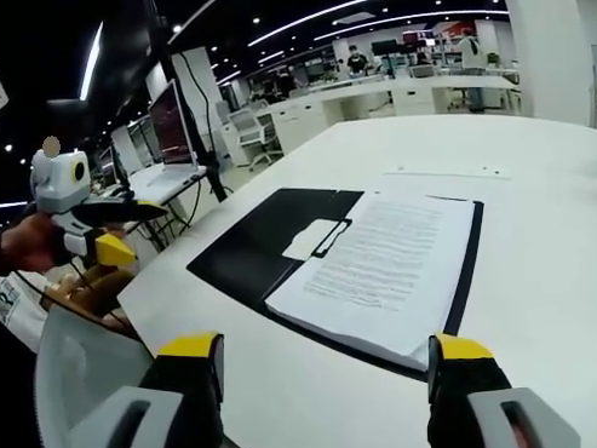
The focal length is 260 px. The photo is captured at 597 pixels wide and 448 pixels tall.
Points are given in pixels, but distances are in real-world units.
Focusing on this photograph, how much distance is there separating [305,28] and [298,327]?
6.229 metres

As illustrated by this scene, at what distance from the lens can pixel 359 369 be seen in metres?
0.219

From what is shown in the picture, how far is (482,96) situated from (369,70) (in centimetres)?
240.6

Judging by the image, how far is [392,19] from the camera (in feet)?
14.254

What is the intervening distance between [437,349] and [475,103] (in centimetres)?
498.6

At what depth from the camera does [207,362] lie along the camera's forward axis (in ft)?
0.369

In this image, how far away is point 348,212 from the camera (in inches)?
18.48

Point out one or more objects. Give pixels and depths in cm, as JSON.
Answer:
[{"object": "folder", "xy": [252, 252], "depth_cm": 46.2}]

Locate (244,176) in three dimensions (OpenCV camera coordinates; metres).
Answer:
(-0.734, -0.638, 3.343)

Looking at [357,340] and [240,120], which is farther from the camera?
[240,120]

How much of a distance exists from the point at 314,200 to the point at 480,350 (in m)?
0.481

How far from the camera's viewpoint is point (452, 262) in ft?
0.902

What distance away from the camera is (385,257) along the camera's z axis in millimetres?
328

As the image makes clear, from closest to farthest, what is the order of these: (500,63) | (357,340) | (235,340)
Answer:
(357,340)
(235,340)
(500,63)

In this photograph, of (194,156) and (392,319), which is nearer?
(392,319)

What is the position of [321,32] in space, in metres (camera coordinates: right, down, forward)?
(0.417, -4.418, 4.666)

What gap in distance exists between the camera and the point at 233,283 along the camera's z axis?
1.321 feet

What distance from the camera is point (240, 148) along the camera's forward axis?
11.467 feet
